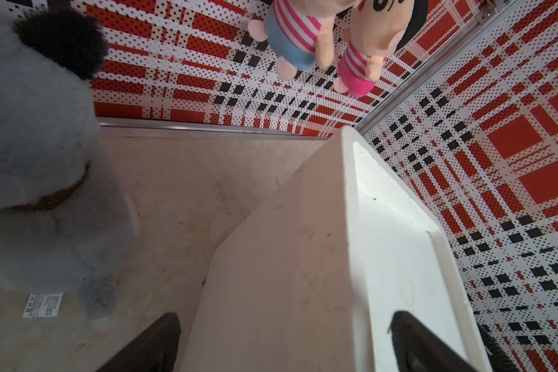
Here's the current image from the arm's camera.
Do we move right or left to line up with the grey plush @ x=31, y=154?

Left for the grey plush @ x=31, y=154.

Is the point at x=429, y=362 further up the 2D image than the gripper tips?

No.

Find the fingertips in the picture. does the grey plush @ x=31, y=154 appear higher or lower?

The grey plush @ x=31, y=154 is higher in the picture.

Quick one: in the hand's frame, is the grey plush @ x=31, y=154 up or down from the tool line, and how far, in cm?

Shift 4.8 cm up.

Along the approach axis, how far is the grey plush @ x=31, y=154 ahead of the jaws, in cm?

Something like 7.2 cm.

